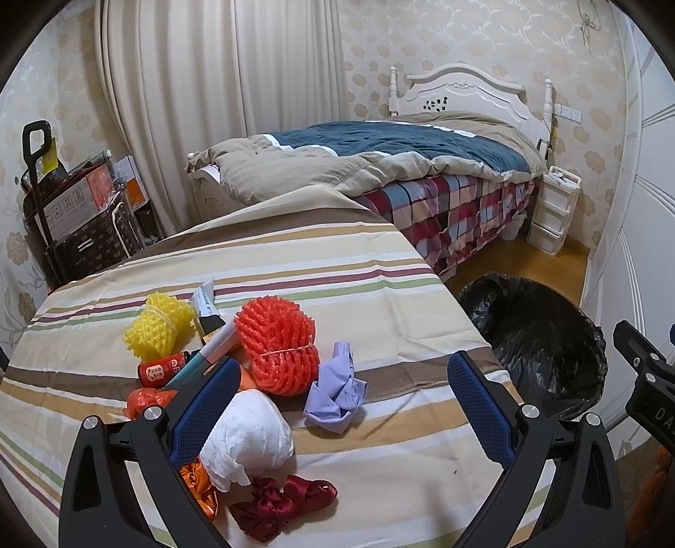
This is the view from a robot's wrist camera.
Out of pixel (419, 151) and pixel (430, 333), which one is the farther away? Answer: Pixel (419, 151) is deeper.
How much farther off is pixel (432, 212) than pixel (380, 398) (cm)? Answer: 51.6 cm behind.
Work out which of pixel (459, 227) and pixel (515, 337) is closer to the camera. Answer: I'd say pixel (515, 337).
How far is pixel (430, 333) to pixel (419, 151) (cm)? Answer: It's about 61.0 cm.
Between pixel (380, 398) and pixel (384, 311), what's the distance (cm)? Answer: ~9.0 cm
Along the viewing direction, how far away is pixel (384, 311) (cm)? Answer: Close to 24.4 cm.
